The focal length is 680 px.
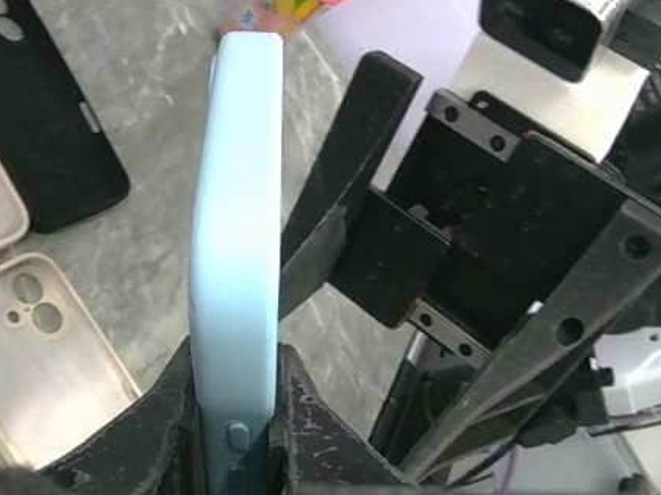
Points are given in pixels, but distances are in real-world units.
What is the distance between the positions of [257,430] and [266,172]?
3.7 centimetres

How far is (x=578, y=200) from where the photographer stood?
0.230 m

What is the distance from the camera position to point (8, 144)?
346mm

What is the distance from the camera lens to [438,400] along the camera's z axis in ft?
1.781

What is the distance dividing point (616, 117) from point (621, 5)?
0.146 ft

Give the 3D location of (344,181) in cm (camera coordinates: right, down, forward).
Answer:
(0.4, -2.3, 23.8)

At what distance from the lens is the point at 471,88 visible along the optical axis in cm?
24.9

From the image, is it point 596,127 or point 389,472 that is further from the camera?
point 596,127

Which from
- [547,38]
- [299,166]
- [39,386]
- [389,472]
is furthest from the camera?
[299,166]

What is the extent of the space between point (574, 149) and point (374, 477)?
0.183 meters

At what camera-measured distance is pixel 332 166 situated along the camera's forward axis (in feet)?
0.788

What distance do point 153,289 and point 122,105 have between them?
12.5cm

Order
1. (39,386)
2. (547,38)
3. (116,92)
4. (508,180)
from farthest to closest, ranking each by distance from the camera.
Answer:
(116,92), (39,386), (508,180), (547,38)

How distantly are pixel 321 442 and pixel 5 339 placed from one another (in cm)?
26.8

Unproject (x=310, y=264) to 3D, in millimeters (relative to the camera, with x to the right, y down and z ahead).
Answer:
(-8, 7, 252)

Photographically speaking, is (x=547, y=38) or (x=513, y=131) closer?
(x=547, y=38)

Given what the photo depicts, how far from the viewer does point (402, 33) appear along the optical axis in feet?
2.319

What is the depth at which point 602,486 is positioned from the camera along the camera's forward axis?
803 mm

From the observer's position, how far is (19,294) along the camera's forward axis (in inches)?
12.71

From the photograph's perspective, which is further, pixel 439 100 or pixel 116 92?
pixel 116 92

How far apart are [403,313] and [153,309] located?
172 millimetres

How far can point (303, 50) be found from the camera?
0.638 m

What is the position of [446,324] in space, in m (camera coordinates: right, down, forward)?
(0.045, 0.030, 0.270)
